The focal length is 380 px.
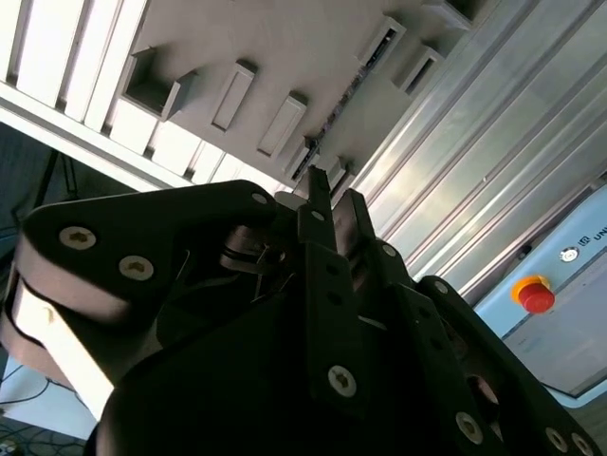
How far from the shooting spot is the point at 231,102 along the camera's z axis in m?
0.301

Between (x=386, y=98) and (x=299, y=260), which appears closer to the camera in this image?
(x=299, y=260)

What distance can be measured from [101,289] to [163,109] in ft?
0.784

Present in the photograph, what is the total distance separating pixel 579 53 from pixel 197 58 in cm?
29.9

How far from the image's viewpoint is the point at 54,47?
29.6 centimetres

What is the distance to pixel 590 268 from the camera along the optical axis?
0.362m

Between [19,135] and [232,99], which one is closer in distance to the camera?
[232,99]

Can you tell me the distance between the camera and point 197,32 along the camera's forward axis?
283mm

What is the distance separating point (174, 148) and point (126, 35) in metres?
0.095

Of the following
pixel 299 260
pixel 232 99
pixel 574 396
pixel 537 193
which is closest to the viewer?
pixel 299 260

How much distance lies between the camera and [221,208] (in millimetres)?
103

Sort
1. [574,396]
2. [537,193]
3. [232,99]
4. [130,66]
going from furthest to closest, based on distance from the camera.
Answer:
[574,396] > [537,193] > [232,99] > [130,66]

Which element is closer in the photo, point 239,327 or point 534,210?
point 239,327

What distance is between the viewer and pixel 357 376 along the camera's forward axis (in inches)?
2.76

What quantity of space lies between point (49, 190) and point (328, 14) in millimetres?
1271

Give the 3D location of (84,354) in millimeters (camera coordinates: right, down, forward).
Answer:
(-40, 24, 68)

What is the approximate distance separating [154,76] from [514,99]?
0.974ft

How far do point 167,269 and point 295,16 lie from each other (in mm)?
258

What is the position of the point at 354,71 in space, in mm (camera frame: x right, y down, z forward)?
(41, -121, 296)

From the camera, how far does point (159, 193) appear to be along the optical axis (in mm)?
98

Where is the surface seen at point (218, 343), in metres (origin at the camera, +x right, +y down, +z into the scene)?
(-0.016, 0.022, 0.071)

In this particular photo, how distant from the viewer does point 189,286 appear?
0.332ft

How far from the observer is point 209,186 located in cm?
11.0
